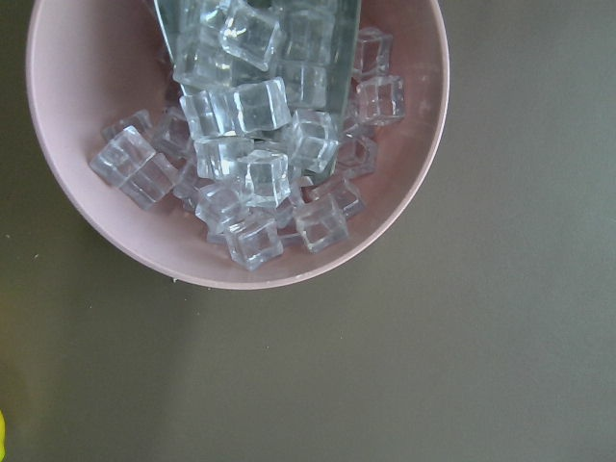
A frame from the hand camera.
Question: Which is nearer to us in this shot, the spot at pixel (422, 84) or the spot at pixel (573, 22)?
Answer: spot at pixel (422, 84)

Question: Between the spot at pixel (501, 39) and the spot at pixel (422, 84), how far is it in centimetres? Leave out the unit.
Answer: 11.3

Question: Of the two, the spot at pixel (501, 39) and the spot at pixel (80, 53), which one is farther back?
Answer: spot at pixel (501, 39)

Question: depth of the spot at pixel (245, 400)
Use centimetres. Leave out the unit.
Answer: 33.6

Question: Let me know the depth of the spot at pixel (238, 392). Use centimetres. Leave out the unit.
Answer: 33.5

Question: How far back from the lens is the spot at pixel (16, 19) in centimetres? Leave out the unit.
Answer: 29.4

